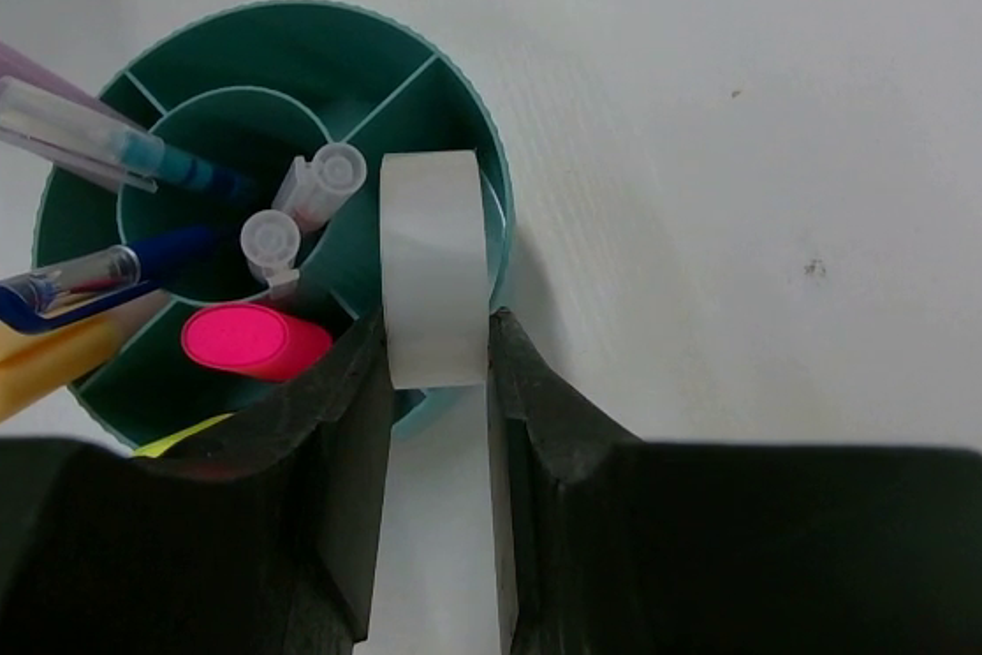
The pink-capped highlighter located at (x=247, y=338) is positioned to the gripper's left.
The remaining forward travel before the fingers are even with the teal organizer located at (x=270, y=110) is 0.069 m.
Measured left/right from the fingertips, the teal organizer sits 0.050 m to the left.
